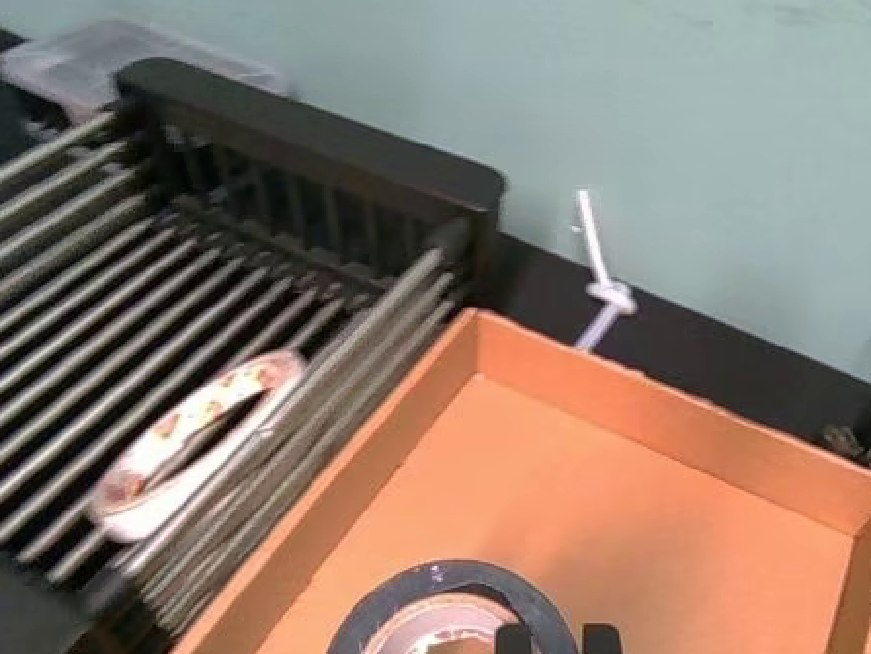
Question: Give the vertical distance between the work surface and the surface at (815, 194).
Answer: 83 millimeters.

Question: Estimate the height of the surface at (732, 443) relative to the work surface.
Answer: 26 millimeters.

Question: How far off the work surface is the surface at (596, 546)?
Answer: 0 millimeters.

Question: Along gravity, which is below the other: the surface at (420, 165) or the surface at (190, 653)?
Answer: The surface at (190, 653).

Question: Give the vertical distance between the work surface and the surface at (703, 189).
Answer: 66 millimeters.

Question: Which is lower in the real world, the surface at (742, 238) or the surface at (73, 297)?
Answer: The surface at (73, 297).

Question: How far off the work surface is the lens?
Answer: 276 millimeters.

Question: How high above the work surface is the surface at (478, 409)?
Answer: 0 millimeters.

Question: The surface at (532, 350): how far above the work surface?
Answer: 31 millimeters.

